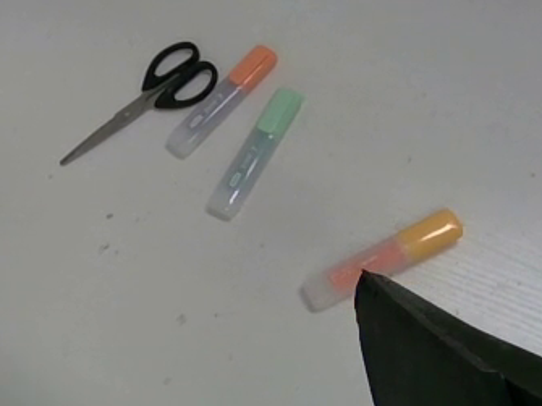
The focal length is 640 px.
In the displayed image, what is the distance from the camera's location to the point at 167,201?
0.513m

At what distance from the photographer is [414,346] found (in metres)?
0.113

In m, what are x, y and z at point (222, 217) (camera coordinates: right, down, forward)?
(-0.039, 0.012, 0.502)

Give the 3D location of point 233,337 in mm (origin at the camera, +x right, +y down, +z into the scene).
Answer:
(-28, 98, 466)

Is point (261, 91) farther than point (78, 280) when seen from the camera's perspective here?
Yes

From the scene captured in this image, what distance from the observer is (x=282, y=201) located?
503 mm

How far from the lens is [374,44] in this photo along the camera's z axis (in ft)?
1.801

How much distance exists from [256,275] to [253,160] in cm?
9.2

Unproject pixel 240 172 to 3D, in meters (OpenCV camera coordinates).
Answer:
(-0.025, -0.024, 0.508)

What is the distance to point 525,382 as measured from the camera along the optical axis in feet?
0.283

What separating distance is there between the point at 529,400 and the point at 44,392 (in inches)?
17.72

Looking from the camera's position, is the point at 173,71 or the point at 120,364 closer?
the point at 120,364

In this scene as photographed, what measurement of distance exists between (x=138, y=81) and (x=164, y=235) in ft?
0.494

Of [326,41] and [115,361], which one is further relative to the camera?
[326,41]

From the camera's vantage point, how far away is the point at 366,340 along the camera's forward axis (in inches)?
5.68

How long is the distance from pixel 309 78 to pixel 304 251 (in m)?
0.152

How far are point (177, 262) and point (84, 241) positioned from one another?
0.081 meters

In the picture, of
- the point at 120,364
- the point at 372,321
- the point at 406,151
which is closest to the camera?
the point at 372,321

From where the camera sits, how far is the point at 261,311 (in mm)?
472

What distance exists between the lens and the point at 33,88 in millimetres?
574

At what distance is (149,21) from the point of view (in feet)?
1.926

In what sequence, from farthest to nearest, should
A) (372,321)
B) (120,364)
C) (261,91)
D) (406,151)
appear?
(261,91), (406,151), (120,364), (372,321)

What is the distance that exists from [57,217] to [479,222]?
33.0 cm
